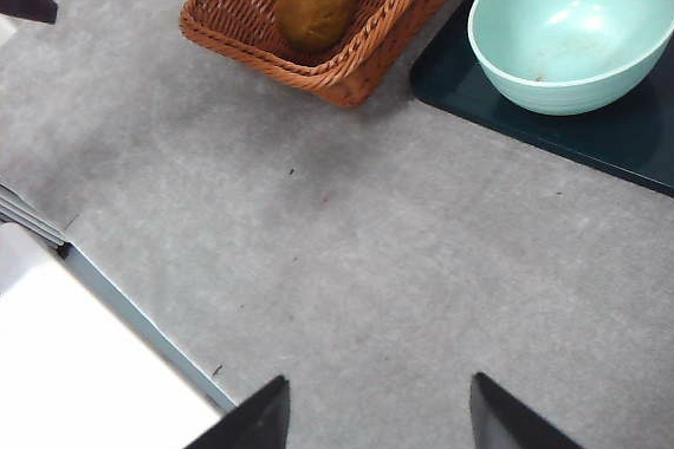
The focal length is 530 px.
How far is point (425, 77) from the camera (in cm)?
40.7
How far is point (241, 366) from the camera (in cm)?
35.3
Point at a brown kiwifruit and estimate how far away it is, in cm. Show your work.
Pixel: (315, 11)
Opposite edges: (274, 19), (352, 19)
Size in pixels = 352 - 274 = 78 px
Real size ≈ 6.3 cm
Distance = focal length * real size / size in pixels = 530 * 6.3 / 78 = 42.8 cm
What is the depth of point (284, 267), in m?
0.376
